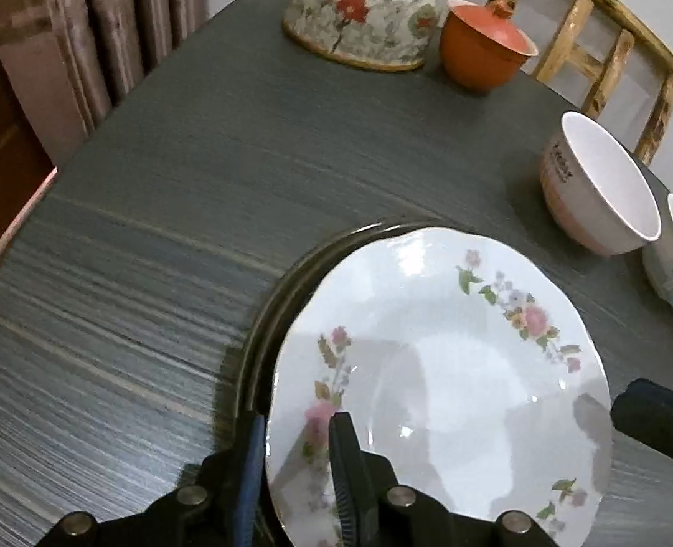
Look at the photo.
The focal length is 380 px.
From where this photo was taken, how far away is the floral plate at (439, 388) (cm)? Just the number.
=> 15.7
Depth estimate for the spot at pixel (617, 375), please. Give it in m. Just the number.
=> 0.217
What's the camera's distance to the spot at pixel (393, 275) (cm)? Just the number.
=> 15.4
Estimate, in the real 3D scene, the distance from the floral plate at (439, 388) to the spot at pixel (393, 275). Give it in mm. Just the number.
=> 53
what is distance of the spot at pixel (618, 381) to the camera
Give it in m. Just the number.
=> 0.215
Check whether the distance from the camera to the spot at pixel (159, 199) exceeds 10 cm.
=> Yes
